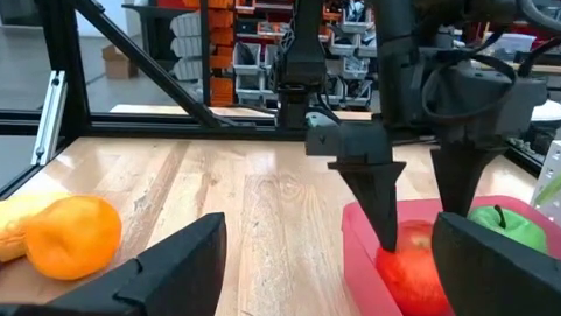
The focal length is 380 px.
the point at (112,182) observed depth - 51.0 cm
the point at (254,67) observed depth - 238.1 cm
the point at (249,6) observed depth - 222.1 cm
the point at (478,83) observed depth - 22.8 cm
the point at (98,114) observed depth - 69.5 cm
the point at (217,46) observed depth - 241.7 cm
